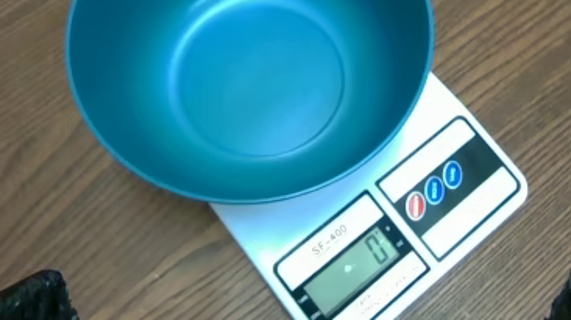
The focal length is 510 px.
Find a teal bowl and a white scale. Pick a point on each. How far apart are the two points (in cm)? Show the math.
Teal bowl: at (250, 35), depth ≈ 30.1 cm
White scale: at (351, 245), depth ≈ 27.6 cm
Offset across the image ≈ 13.2 cm
Depth offset = 30.1 - 27.6 = 2.5 cm
Distance = √(offset across the image² + depth offset²) = √(13.2² + 2.5²) = 13.4 cm
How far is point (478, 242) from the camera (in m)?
0.283
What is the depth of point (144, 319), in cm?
28.0
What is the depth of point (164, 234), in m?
0.296
